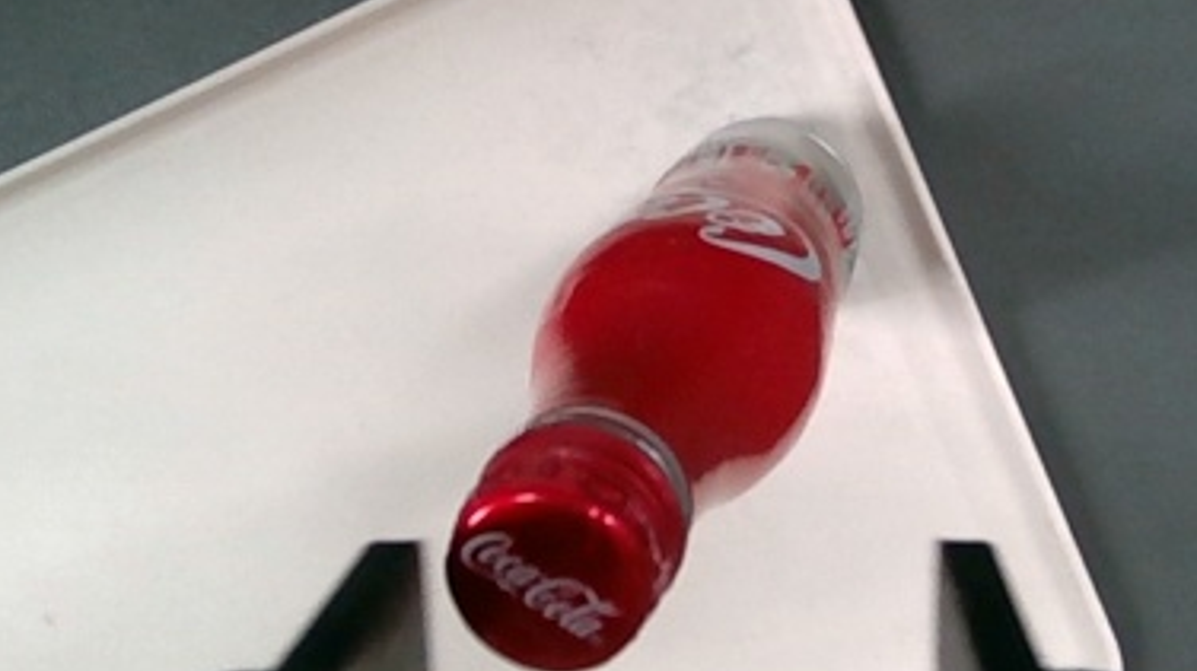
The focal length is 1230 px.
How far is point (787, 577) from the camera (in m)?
0.342
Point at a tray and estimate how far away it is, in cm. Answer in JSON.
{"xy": [58, 443], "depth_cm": 36.1}
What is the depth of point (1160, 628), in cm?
33.2
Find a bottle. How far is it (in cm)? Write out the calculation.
Position in the image: (686, 329)
Endpoints: (540, 335), (779, 454)
Apparent size = √((779 - 540)² + (454 - 335)²) = 267 px
Physical size ≈ 4.4 cm
Depth = focal length × physical size / apparent size = 1230 × 4.4 / 267 = 20.3 cm
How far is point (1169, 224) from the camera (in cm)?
31.0
